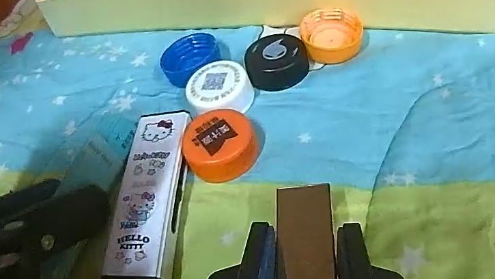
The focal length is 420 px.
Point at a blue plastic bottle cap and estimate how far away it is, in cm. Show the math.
Pixel: (192, 50)
Endpoints: (165, 75), (214, 36)
Span in pixels = √((214 − 165)² + (75 − 36)²) = 63 px
True span ≈ 3.1 cm
Depth = focal length × true span ÷ span in pixels = 420 × 3.1 ÷ 63 = 20.7 cm
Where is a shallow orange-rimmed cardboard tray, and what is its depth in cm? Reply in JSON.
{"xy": [419, 1], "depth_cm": 19.6}
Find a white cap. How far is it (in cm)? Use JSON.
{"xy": [218, 85], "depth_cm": 18.3}
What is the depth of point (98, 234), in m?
0.151
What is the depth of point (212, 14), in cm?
22.4
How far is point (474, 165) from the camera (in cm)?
15.3
